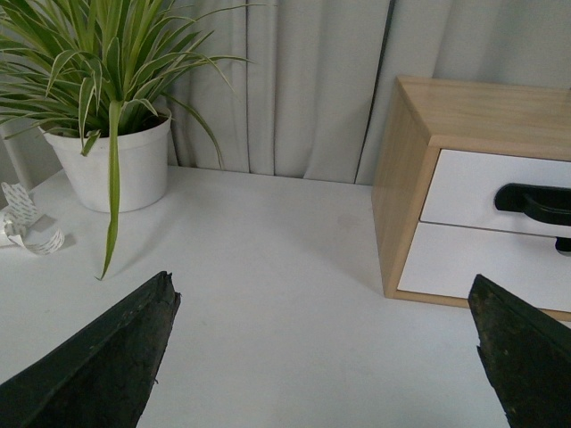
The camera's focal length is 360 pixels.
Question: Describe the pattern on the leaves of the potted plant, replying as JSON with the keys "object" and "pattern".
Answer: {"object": "plant leaves", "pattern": "lengthwise green and pale stripes"}

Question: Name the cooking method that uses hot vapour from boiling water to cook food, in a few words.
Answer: Steaming

Question: how much deeper in the frame is the point at (x=67, y=299) than the drawer seen at (x=473, y=187)
Roughly is fine.
Answer: 8 cm

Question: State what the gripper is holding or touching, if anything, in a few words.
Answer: Nothing, it's empty

Question: Is the white pot seen at (x=144, y=165) in front of the point at (x=539, y=381), as seen from the camera? True or false?
Answer: false

Question: Which has the larger distance to the camera, the point at (x=530, y=226) or the point at (x=426, y=294)?
Answer: the point at (x=426, y=294)

Question: Where along the depth axis is the point at (x=138, y=84), counting from the camera? Roughly is fine.
Answer: 49 cm

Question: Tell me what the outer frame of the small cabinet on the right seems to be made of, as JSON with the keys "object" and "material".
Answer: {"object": "cabinet frame", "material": "wood"}

